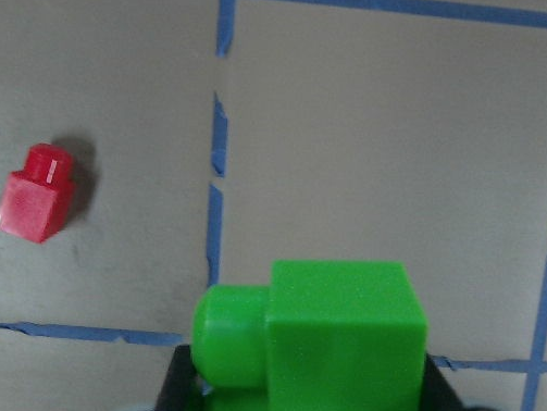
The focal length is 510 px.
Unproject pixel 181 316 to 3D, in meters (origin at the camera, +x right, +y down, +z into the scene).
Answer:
(-0.065, 0.078, 0.356)

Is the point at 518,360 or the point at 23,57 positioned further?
the point at 518,360

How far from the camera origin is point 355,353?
0.12 meters

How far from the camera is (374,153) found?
33.9cm

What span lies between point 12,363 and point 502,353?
35.2 cm

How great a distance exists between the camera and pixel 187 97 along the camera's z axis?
32.5 centimetres

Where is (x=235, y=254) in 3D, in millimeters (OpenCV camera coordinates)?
(-26, 34, 349)

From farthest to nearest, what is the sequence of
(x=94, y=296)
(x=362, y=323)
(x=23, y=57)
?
(x=94, y=296)
(x=23, y=57)
(x=362, y=323)

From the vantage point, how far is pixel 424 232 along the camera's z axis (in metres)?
0.35

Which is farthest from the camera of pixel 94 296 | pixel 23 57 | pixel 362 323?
pixel 94 296

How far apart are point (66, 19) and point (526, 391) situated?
1.353ft

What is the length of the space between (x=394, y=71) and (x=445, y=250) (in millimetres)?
128

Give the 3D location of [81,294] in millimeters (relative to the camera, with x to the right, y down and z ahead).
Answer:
(-133, 61, 350)

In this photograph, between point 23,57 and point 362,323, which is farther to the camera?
point 23,57

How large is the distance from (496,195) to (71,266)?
11.61 inches

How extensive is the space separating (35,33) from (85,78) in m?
0.04

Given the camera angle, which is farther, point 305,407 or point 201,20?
point 201,20

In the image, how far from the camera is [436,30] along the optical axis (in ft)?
1.06

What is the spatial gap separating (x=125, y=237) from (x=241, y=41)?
152 millimetres

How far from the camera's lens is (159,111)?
1.069ft

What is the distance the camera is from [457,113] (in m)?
0.34

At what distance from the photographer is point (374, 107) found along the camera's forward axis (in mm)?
332

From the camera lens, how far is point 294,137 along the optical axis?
1.094 feet
